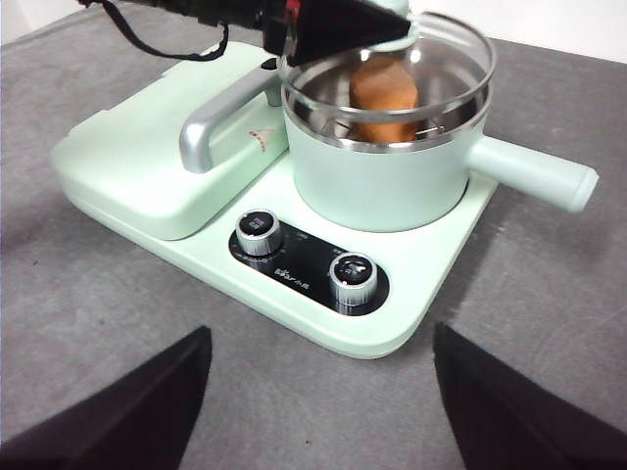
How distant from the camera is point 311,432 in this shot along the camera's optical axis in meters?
0.306

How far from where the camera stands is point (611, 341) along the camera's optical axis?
33.7 cm

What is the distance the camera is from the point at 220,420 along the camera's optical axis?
1.031 feet

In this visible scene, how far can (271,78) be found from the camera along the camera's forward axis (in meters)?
0.384

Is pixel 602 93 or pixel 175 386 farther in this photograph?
pixel 602 93

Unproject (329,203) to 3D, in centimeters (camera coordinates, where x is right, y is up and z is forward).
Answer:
(0.6, 2.4, 34.7)

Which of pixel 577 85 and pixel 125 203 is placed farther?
pixel 577 85

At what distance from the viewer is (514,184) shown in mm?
313

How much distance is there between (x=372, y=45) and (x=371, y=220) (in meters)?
0.125

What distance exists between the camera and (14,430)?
0.317 m

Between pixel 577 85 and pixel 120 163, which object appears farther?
pixel 577 85

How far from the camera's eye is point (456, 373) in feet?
0.338

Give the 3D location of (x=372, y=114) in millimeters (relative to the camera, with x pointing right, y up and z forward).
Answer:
(34, 79, 292)

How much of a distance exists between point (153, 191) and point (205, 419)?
17.6 centimetres

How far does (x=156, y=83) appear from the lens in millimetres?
474

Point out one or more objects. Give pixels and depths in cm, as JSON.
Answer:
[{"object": "orange-brown potato", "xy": [384, 93], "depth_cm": 33.5}]

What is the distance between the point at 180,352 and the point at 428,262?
0.253 m

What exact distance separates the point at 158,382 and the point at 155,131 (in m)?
0.355
